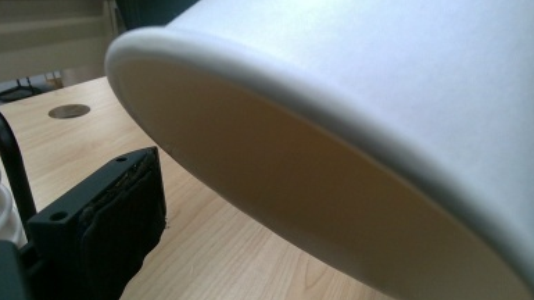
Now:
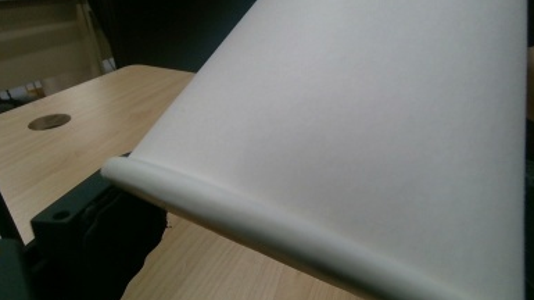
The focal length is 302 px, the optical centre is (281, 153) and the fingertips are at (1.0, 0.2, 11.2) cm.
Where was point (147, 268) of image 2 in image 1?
[151, 269]
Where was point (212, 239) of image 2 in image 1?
[222, 244]
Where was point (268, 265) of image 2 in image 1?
[276, 276]
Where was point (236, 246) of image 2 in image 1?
[245, 254]
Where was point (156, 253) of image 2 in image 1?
[160, 255]
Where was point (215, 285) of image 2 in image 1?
[222, 291]
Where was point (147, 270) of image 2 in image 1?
[152, 271]
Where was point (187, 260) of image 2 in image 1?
[195, 263]
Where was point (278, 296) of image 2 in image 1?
out of view
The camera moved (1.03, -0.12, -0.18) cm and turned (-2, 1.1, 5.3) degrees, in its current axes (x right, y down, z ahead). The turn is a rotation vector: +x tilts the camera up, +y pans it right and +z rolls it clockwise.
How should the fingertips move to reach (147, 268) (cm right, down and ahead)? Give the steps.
Match in image 1: (151, 269)
Lens distortion: small, but there's too little parallax to triangulate reliably
Depth by eye ≈ 22.1 cm
Right of the camera = (x − centre x) × depth ÷ focal length = (147 − 281) × 22.1 ÷ 302 = -9.8 cm
Down from the camera = (y − centre y) × depth ÷ focal length = (268 − 153) × 22.1 ÷ 302 = 8.4 cm
Offset = (right, down, depth) − fingertips = (-9.8, 8.4, 22.1) − (1.0, 0.2, 11.2) = (-10.8, 8.2, 10.9) cm
Between the fingers? no
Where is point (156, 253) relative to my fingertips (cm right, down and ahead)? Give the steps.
Match in image 1: (160, 255)
Lens distortion: small
With the camera's turn undone = (160, 255) rotated by (2, -1.1, -5.3) degrees = (164, 255)
Shift in x = 164 − 156 = 8 px, too small to triangulate
Depth by eye ≈ 23.3 cm
Right of the camera ≈ -9.8 cm
Down from the camera ≈ 7.8 cm
Offset = (right, down, depth) − fingertips = (-9.8, 7.8, 23.3) − (1.0, 0.2, 11.2) = (-10.8, 7.6, 12.1) cm
Between the fingers? no
